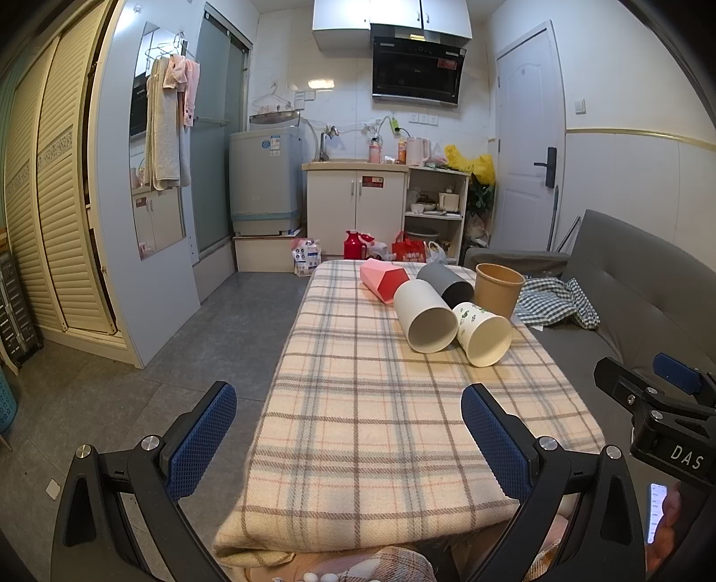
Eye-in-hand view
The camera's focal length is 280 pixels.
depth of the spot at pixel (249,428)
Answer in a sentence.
That's 80 centimeters.

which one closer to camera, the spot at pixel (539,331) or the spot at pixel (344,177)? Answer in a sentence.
It looks like the spot at pixel (539,331) is nearer.

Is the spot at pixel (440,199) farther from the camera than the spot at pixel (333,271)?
Yes

